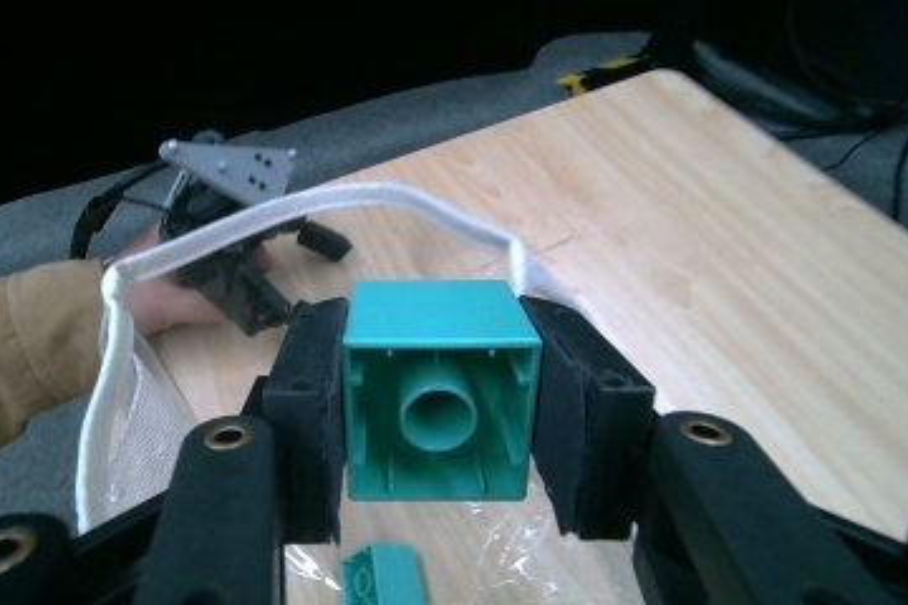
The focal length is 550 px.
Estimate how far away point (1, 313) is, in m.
0.35
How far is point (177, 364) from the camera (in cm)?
40.2
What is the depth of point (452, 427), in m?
0.09
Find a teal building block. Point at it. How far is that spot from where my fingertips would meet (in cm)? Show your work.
Where the fingertips would meet: at (428, 334), depth ≈ 11.2 cm
Teal building block: at (379, 570), depth ≈ 29.0 cm
Ahead = object depth − fingertip depth = 29.0 − 11.2 = 17.8 cm
Right of the fingertips ≈ -1.2 cm
Down from the fingertips ≈ 13.6 cm
Total distance = √(ahead² + right² + down²) = √(17.8² + (-1.2)² + 13.6²) = 22.4 cm
